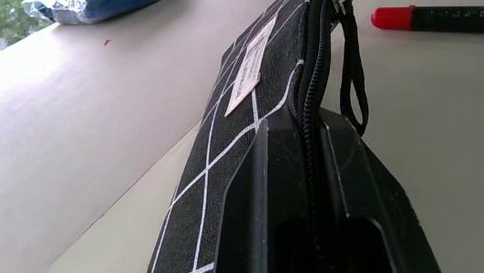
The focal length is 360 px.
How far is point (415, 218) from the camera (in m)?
0.064
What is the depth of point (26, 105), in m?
0.308
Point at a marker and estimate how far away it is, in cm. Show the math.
Position in the image: (467, 19)
Opposite edges: (467, 6), (467, 33)
Size in the image = 33 − 6 = 27 px
Real size ≈ 1.8 cm
Depth = focal length × real size ÷ size in the image = 360 × 1.8 ÷ 27 = 24.0 cm
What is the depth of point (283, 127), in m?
0.076
